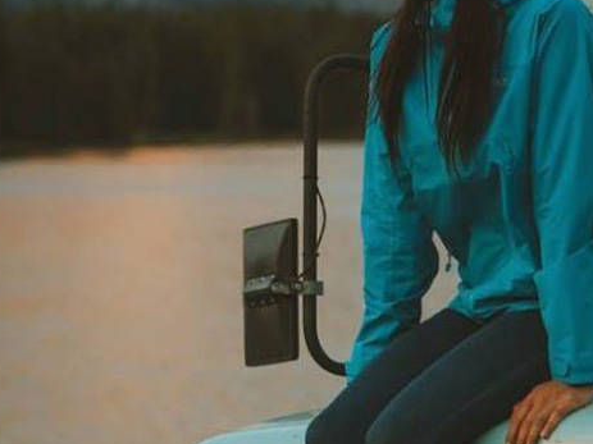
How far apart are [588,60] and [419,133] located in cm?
33

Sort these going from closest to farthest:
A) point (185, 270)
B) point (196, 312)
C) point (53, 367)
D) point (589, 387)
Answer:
point (589, 387), point (53, 367), point (196, 312), point (185, 270)

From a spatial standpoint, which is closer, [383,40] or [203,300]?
[383,40]

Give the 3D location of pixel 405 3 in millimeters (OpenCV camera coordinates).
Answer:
(167, -336, 5569)

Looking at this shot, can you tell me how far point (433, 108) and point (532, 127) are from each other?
21cm

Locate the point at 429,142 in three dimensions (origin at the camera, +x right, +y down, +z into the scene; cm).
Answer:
(20, -12, 557)

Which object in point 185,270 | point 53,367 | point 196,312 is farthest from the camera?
point 185,270

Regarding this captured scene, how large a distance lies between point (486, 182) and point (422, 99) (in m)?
0.21

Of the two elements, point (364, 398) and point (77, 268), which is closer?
point (364, 398)

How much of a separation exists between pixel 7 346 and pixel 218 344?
299 centimetres

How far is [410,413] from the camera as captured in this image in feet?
17.0

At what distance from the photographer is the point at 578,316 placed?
5.22m

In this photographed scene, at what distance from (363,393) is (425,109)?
51 centimetres

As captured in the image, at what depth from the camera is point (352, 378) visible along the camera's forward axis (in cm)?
560

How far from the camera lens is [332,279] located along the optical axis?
63521mm

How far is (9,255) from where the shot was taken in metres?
77.6

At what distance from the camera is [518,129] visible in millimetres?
5383

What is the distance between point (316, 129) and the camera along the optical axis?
6281 millimetres

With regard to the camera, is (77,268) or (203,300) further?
(77,268)

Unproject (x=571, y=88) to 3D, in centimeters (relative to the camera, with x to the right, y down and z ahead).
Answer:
(41, -20, 535)

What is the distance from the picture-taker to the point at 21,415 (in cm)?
3955

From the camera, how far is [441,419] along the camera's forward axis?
5171 millimetres

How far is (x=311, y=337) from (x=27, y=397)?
35.8 metres
